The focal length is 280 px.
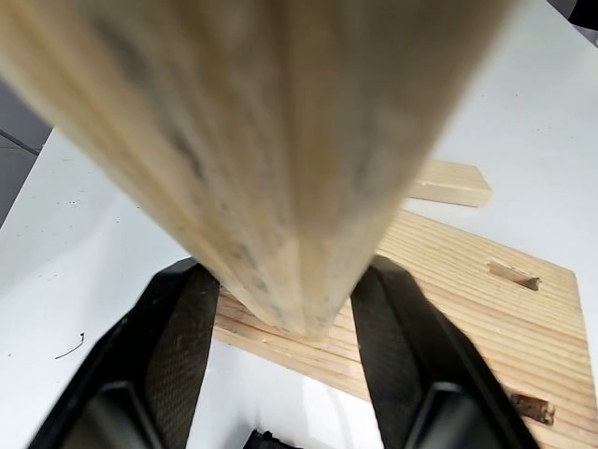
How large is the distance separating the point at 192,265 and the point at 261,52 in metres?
0.053

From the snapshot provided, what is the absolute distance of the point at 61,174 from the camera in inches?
8.87

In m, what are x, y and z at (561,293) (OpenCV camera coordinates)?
(0.137, 0.027, 0.144)

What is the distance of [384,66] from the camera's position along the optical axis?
52 mm

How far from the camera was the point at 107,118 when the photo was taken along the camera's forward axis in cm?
5.9

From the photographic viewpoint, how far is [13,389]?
0.507 feet

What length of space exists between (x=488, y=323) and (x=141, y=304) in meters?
0.146

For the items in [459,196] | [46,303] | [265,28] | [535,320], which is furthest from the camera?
[459,196]

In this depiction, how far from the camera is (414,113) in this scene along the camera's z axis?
5.9cm

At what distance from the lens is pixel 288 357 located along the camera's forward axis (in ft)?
0.393

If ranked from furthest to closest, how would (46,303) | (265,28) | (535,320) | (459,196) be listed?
1. (459,196)
2. (46,303)
3. (535,320)
4. (265,28)

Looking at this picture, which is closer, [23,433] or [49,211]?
[23,433]

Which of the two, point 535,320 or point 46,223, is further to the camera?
point 46,223

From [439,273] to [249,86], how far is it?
133 mm

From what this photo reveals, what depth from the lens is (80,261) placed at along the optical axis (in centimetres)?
19.4

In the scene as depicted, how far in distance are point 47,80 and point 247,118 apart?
0.149ft

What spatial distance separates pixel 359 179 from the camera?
0.195ft

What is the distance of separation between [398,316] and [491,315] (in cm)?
10.3

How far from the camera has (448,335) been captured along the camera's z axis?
0.061 m

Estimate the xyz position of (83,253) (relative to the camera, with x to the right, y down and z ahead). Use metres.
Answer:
(-0.144, 0.009, 0.197)

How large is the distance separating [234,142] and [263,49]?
1.6 cm

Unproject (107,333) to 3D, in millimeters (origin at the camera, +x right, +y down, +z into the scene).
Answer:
(-40, 20, 61)
